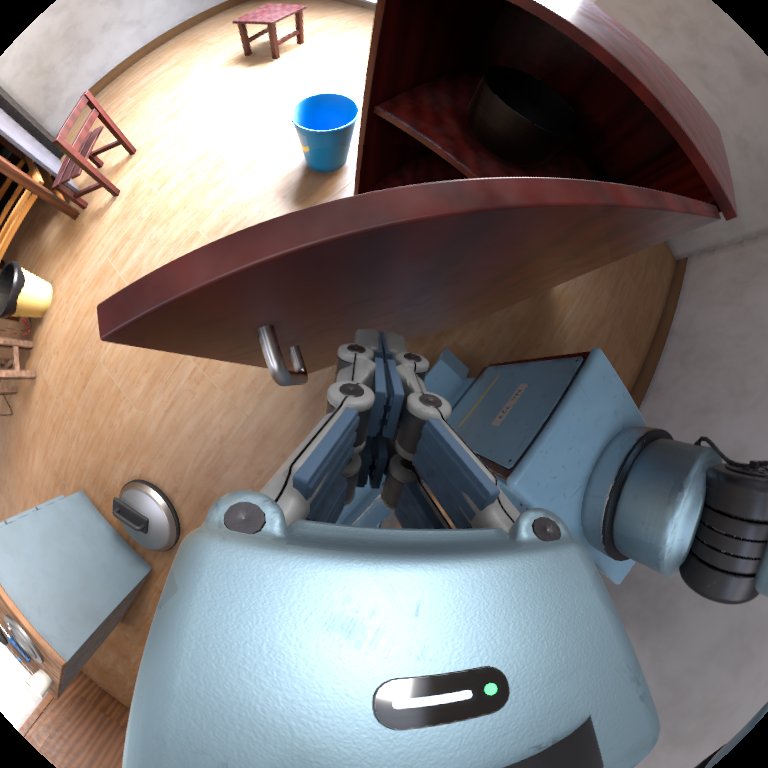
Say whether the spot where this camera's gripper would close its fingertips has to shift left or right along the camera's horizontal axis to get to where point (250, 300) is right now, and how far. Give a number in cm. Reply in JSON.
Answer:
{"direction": "left", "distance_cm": 5.8}

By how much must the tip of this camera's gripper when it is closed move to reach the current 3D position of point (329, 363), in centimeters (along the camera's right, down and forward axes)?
(-12.5, -5.1, 57.2)

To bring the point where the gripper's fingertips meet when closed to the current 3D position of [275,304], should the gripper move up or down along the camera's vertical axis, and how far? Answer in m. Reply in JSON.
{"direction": "up", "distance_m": 0.044}

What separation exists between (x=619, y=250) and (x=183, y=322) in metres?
0.44

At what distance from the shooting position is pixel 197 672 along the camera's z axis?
0.066 feet

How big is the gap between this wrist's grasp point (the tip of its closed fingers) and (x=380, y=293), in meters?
0.09

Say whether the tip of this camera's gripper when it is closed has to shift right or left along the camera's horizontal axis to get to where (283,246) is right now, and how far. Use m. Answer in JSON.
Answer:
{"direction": "left", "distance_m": 0.031}

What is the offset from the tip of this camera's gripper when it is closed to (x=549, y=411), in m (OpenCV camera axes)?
(0.217, 0.033, 0.200)

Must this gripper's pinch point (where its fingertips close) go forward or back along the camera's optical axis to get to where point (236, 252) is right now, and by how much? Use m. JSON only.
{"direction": "back", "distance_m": 0.052}

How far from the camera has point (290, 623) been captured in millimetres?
31

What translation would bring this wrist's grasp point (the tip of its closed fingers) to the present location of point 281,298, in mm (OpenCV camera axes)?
(-47, -46, -3)

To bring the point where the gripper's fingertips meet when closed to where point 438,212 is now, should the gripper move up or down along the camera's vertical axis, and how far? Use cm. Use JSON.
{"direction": "up", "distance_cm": 7.0}

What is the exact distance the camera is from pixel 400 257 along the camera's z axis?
0.14m

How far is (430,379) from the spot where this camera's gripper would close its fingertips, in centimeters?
63.3

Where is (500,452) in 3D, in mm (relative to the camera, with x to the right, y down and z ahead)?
(156, 92, 382)

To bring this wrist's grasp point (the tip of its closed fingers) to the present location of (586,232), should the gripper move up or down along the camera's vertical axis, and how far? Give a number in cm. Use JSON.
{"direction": "up", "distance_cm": 11.5}

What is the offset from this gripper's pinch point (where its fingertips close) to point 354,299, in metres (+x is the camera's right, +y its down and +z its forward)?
(-0.015, -0.059, 0.053)

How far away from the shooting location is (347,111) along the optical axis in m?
0.69

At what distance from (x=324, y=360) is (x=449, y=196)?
50.8 centimetres

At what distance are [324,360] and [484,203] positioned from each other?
51.1cm
